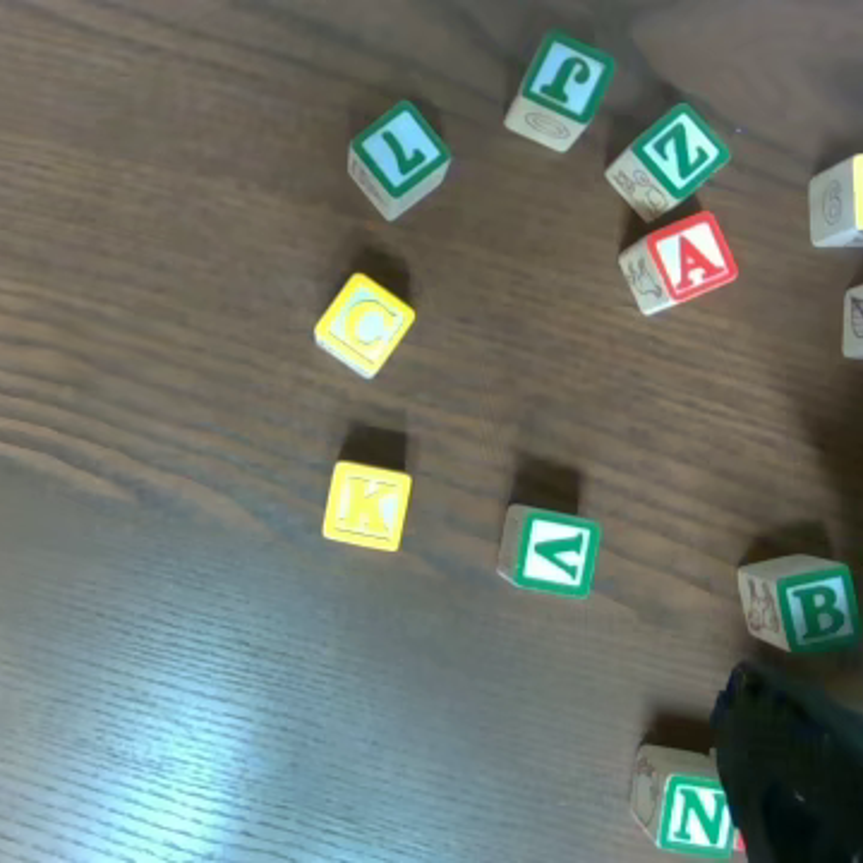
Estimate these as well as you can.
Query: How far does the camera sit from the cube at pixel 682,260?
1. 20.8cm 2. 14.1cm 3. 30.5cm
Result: 3. 30.5cm
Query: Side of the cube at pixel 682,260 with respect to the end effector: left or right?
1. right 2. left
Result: 1. right
